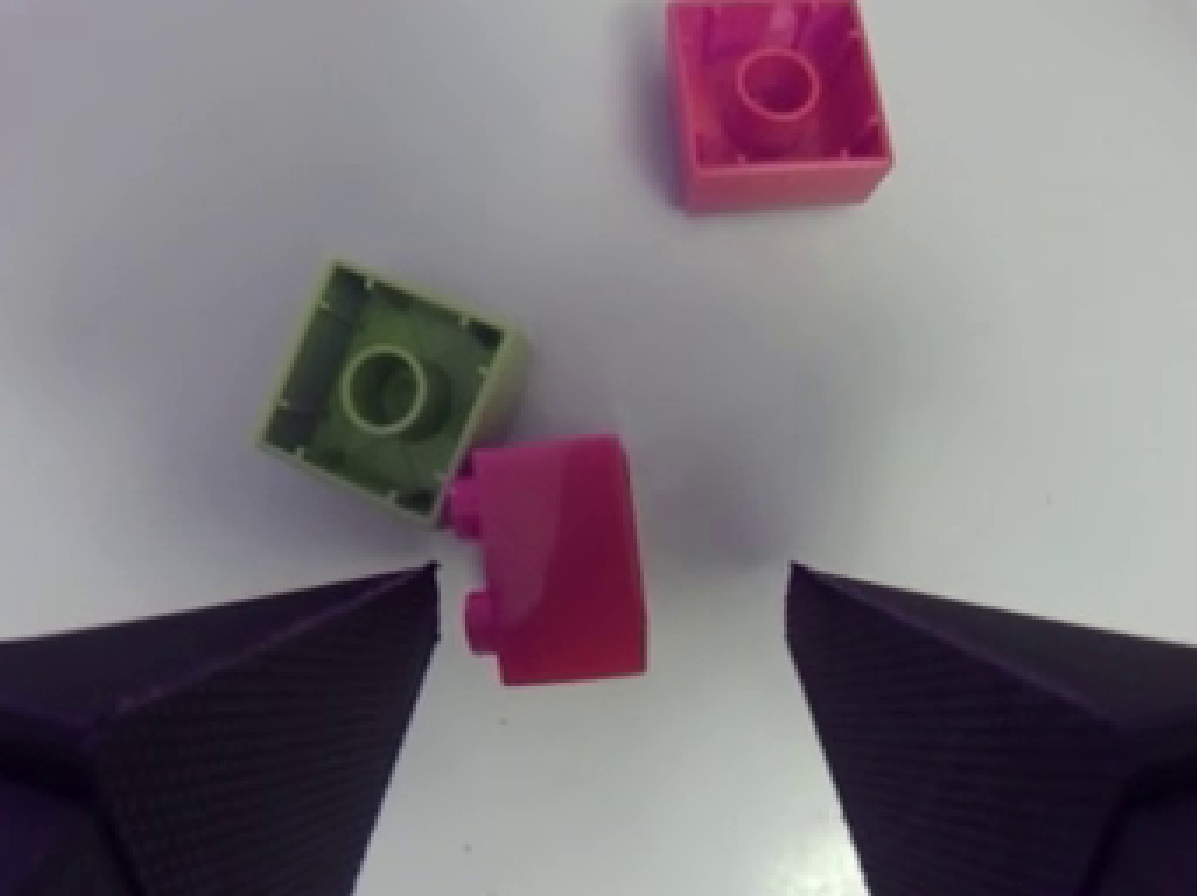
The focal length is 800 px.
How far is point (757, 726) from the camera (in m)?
0.125
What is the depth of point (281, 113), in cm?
14.1
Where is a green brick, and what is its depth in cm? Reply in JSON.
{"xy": [400, 383], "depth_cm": 11.9}
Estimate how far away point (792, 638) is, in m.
0.116
